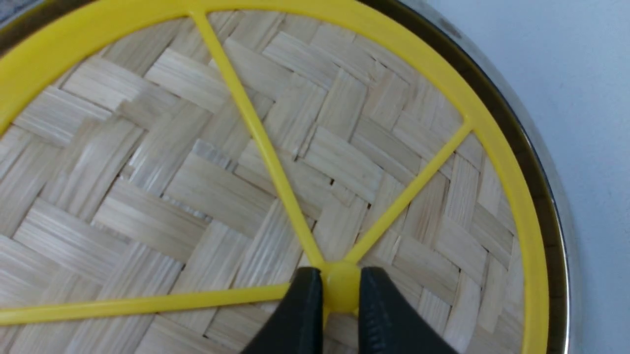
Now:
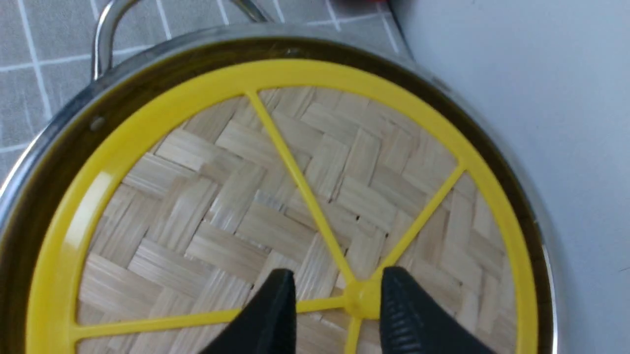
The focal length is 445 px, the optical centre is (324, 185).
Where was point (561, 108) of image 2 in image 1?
[601, 66]
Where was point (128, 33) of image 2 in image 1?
out of view
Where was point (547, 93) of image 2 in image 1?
[585, 48]
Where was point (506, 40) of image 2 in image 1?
out of view
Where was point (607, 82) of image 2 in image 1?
out of view
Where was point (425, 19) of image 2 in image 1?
out of view
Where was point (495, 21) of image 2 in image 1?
out of view
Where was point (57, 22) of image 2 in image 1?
out of view
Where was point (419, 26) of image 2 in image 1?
out of view
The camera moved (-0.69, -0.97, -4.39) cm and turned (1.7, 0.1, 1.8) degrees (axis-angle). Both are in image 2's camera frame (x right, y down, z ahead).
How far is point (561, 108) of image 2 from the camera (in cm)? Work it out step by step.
Same point in image 1: (601, 66)
Lens distortion: small
Without the rotation = (601, 66) rotated by (-1.7, -0.1, -1.8) degrees = (594, 72)
Parallax in y = 72 - 108 = -36 px
Pixels from centre = 72 - 185 = -113 px
Depth = (focal length * move down - pixels from centre * move ahead) / parallax = (445 * (-0.97) - (-113) * (-4.39)) / (-36) = (-431.65 - 496.07) / (-36) = -927.72 / (-36) = 25.8 cm
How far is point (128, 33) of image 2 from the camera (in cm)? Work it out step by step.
Same point in image 1: out of view, so can't triangulate
Depth ~ 28.3 cm
